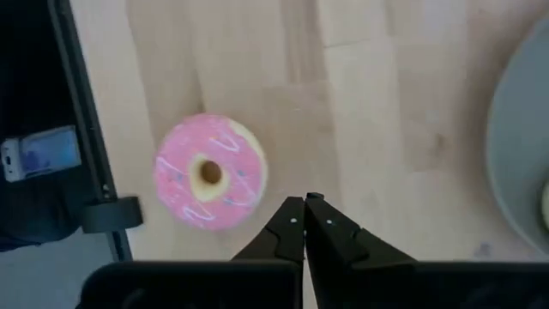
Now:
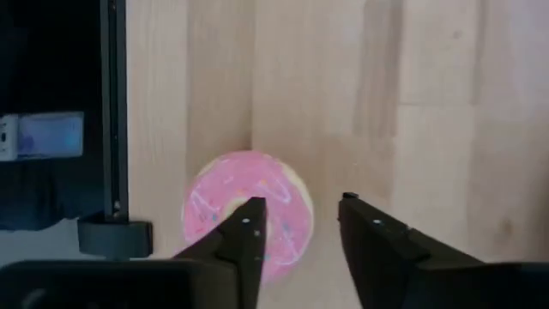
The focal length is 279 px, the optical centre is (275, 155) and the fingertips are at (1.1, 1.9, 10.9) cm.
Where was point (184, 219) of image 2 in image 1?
[156, 183]
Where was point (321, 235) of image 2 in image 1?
[276, 175]
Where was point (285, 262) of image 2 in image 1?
[245, 202]
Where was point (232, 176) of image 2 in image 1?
[187, 138]
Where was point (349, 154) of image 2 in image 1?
[289, 101]
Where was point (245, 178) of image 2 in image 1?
[198, 137]
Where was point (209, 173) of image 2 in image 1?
[170, 140]
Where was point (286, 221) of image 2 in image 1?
[239, 168]
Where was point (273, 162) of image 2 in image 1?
[219, 119]
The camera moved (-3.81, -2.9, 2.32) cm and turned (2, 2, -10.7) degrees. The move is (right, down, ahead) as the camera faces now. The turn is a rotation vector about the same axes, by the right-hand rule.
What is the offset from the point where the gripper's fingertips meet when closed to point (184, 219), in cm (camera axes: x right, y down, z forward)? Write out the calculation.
Same point in image 1: (156, 183)
Lens distortion: small
Without the rotation = (156, 183) rotated by (-2, -2, 10.7) degrees = (140, 169)
Parallax in y = 169 - 219 = -50 px
Pixels from centre = 169 - 155 = 14 px
Depth = (focal length × move down - pixels from centre × move ahead) / parallax = (279 × (-2.9) - 14 × 2.32) / (-50) = (-809.1 - 32.48) / (-50) = -841.58 / (-50) = 16.8 cm
Right of the camera = (x - centre x) × depth / focal length = (184 - 275) × 16.8 / 279 = -5.5 cm
Down from the camera = (y - centre y) × depth / focal length = (219 - 155) × 16.8 / 279 = 3.9 cm
From the fingertips = (right, down, depth) - fingertips = (-5.5, 3.9, 16.8) - (1.1, 1.9, 10.9) = (-6.6, 2.0, 5.9) cm
Between the fingers? no
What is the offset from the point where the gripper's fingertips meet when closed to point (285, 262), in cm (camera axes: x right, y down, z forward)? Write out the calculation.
Same point in image 1: (245, 202)
Lens distortion: small
Without the rotation = (245, 202) rotated by (-2, -2, 10.7) degrees = (226, 205)
Parallax in x = 226 - 285 = -59 px
Pixels from centre = 226 - 275 = -49 px
Depth = (focal length × move right - pixels from centre × move ahead) / parallax = (279 × (-3.81) - (-49) × 2.32) / (-59) = (-1062.99 - (-113.68)) / (-59) = -949.31 / (-59) = 16.1 cm
Right of the camera = (x - centre x) × depth / focal length = (285 - 275) × 16.1 / 279 = 0.6 cm
Down from the camera = (y - centre y) × depth / focal length = (262 - 155) × 16.1 / 279 = 6.2 cm
From the fingertips = (right, down, depth) - fingertips = (0.6, 6.2, 16.1) - (1.1, 1.9, 10.9) = (-0.5, 4.3, 5.2) cm
Between the fingers? no
